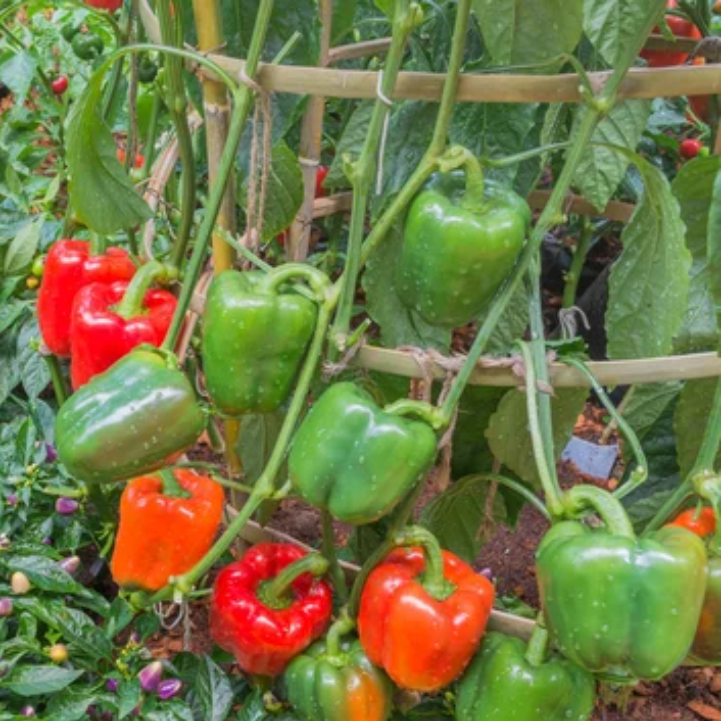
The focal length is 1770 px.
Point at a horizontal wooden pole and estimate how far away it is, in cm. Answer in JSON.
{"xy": [352, 570], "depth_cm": 117.6}
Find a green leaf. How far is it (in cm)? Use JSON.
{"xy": [648, 274], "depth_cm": 99.2}
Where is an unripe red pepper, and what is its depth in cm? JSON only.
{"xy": [423, 613], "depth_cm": 103.1}
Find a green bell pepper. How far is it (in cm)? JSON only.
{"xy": [619, 591], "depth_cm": 91.8}
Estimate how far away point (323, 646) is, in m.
1.119
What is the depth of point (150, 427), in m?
0.996
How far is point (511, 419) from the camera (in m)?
1.063
